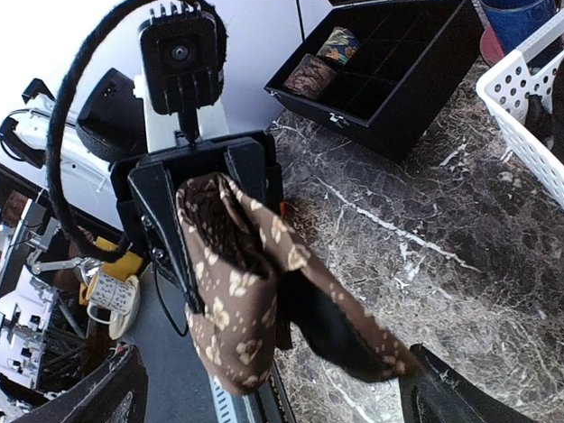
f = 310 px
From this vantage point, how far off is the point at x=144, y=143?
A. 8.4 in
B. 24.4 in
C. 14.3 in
A. 8.4 in
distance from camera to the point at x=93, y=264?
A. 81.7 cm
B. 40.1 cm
A. 81.7 cm
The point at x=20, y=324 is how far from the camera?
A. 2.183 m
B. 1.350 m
A. 2.183 m
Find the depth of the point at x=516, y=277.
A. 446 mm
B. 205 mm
B. 205 mm
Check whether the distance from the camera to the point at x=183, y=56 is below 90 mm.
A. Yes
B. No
B. No
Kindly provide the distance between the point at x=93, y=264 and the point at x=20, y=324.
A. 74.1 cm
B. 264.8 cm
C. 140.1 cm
B. 264.8 cm
